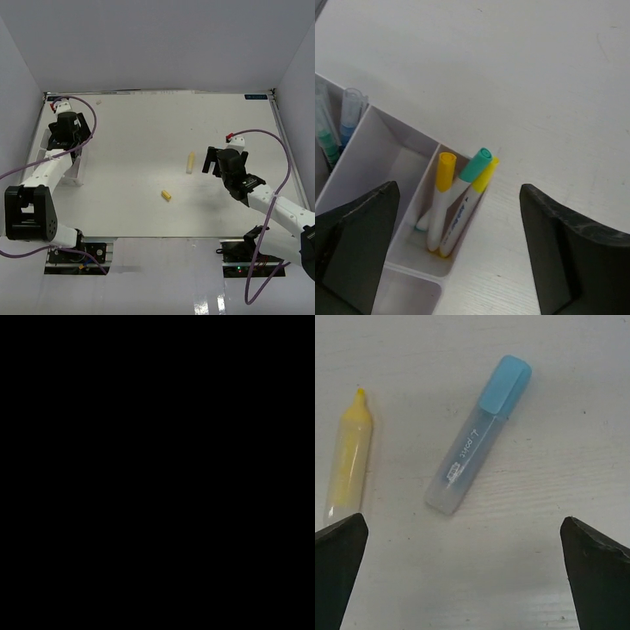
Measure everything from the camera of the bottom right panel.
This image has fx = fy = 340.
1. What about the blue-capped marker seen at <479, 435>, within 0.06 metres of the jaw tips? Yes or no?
no
